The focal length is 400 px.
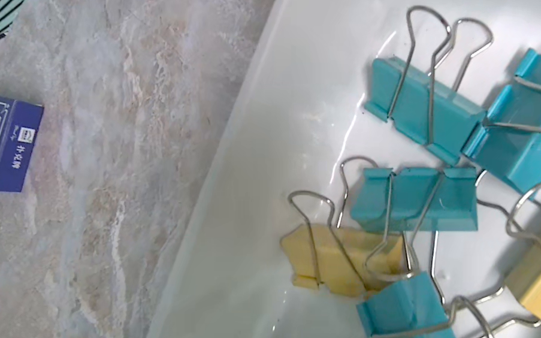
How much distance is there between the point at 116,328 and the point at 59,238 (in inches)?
3.10

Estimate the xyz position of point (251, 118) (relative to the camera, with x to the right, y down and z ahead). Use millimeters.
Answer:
(-5, -18, 157)

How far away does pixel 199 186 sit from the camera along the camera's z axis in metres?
0.26

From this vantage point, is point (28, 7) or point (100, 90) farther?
point (28, 7)

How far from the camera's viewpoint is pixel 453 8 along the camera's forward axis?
16.5cm

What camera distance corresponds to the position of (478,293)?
0.15 meters

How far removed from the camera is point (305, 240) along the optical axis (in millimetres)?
188

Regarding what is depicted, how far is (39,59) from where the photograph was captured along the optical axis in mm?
364

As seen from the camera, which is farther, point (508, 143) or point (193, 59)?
point (193, 59)

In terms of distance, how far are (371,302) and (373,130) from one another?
0.07 metres

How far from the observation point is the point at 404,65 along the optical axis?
0.17 m

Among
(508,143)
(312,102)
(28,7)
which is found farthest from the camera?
(28,7)

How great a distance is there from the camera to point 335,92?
18.5 cm

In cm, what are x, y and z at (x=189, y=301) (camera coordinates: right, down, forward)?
(-2.7, 4.6, 16.7)

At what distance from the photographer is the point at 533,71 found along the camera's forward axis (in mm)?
140

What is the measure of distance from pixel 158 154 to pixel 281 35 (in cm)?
14.9

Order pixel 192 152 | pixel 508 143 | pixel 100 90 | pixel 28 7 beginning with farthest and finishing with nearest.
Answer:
pixel 28 7, pixel 100 90, pixel 192 152, pixel 508 143

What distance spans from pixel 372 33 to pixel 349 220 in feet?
0.27

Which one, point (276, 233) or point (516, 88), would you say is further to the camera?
point (276, 233)

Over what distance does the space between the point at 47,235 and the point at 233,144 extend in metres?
0.22

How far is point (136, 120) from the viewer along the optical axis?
29.3 centimetres

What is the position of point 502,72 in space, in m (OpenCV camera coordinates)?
(0.101, -0.039, 0.155)

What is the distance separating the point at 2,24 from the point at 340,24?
366 millimetres
